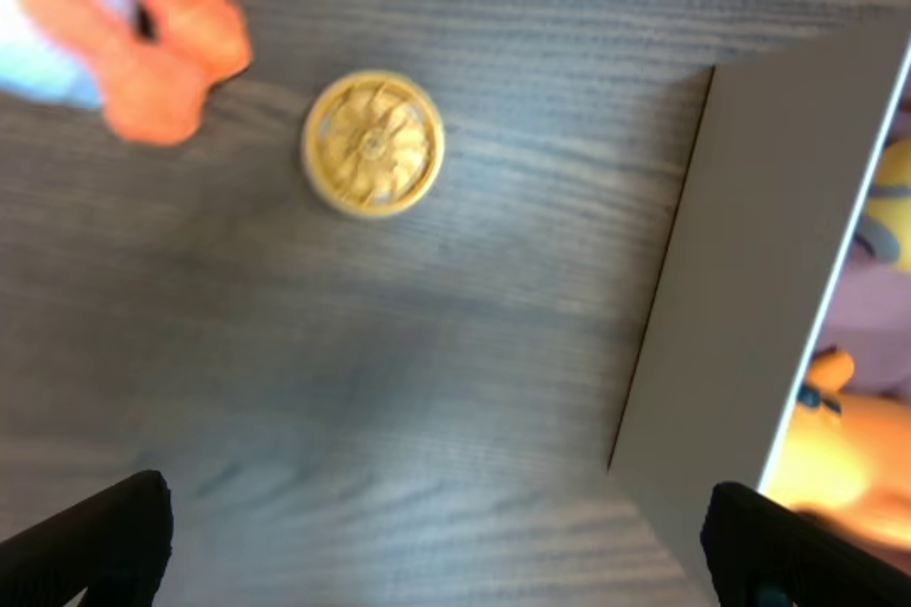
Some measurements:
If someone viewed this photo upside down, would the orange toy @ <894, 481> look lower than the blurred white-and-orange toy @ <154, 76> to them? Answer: No.
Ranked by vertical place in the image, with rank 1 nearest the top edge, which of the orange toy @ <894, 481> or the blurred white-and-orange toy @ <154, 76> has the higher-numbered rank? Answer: The orange toy.
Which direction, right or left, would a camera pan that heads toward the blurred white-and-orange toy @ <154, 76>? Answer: Left.
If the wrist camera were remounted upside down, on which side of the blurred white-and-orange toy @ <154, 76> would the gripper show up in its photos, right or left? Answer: Left.
